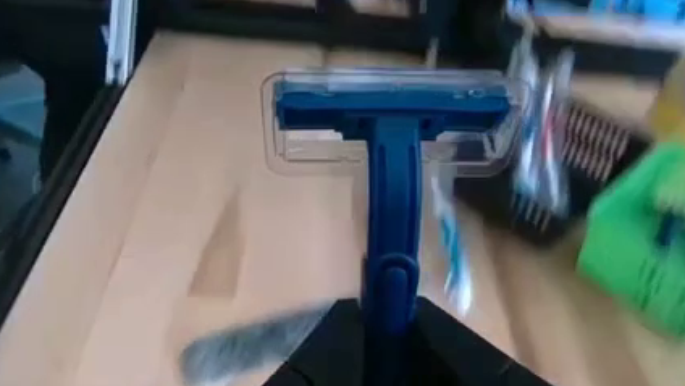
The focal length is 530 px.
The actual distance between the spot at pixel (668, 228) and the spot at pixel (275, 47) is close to 0.434 meters.
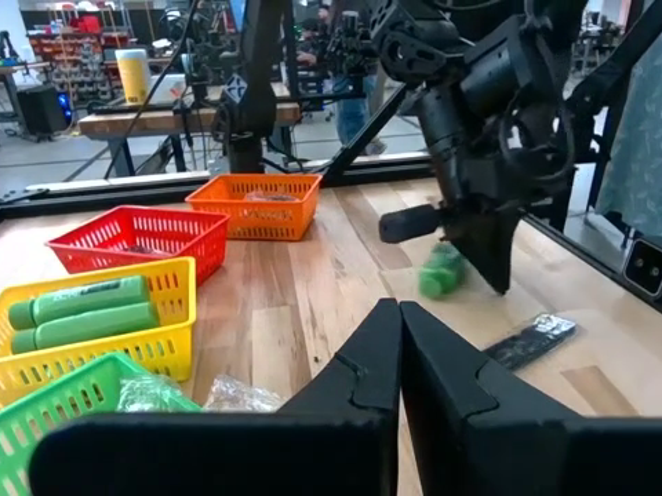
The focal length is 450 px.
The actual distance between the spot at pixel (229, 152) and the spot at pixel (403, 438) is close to 0.545 meters.
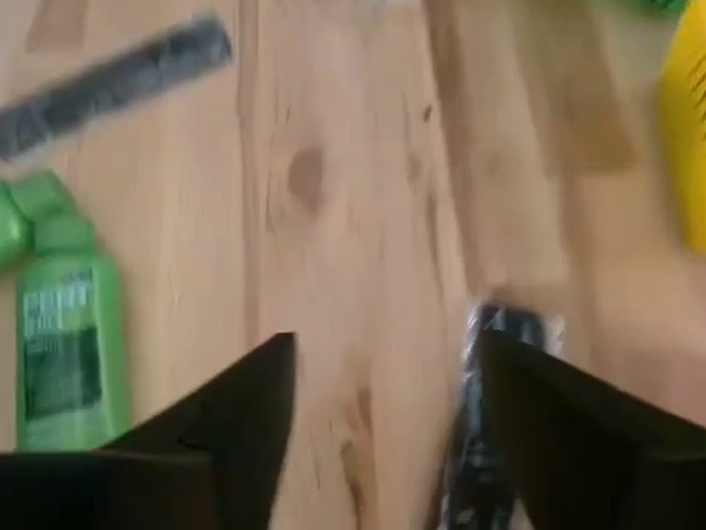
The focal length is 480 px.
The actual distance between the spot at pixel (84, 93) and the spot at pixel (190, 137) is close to 0.064 meters.
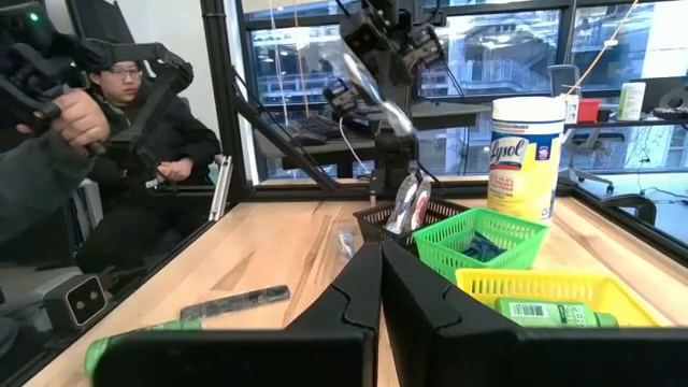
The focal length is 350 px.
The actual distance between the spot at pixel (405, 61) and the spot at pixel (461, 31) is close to 3.358 meters.
